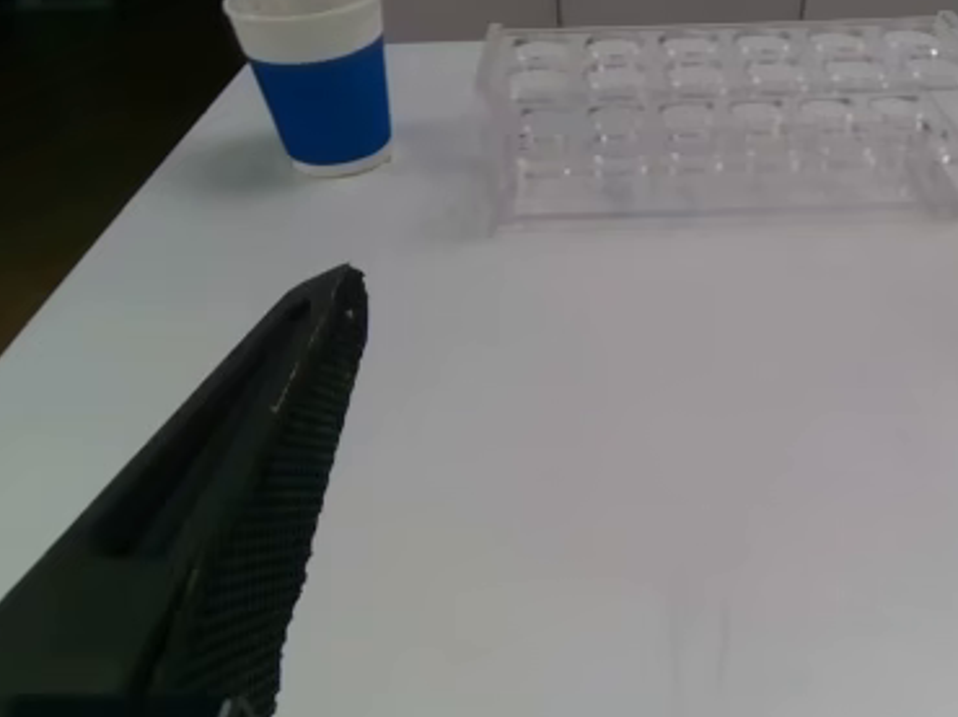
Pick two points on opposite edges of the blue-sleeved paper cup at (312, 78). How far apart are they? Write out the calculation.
Physical span ≈ 6.3 cm
Opposite edges: (259, 85), (385, 69)
Span in pixels = sqrt((385 - 259)^2 + (85 - 69)^2) = 127 px
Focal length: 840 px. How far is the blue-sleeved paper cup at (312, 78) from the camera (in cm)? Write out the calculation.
Depth = focal length * physical span / span in pixels = 840 * 6.3 / 127 = 41.7 cm
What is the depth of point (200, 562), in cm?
7.4
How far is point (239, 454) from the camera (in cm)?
8.5
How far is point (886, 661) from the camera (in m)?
0.241
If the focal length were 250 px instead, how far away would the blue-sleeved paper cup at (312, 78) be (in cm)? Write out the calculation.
Depth = focal length * physical span / span in pixels = 250 * 6.3 / 127 = 12.4 cm
